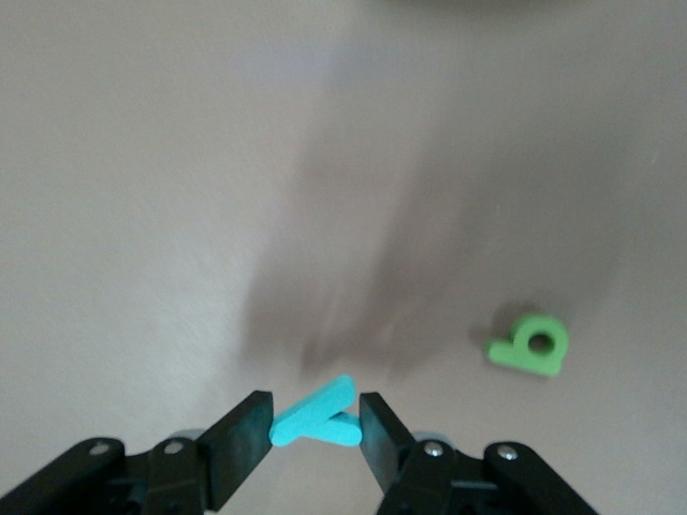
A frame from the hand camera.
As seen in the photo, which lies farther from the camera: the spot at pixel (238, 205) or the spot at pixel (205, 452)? The spot at pixel (238, 205)
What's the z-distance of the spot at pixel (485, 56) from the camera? 6.7 in
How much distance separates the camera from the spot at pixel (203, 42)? 6.7 in
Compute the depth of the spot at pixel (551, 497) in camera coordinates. 3.5 in
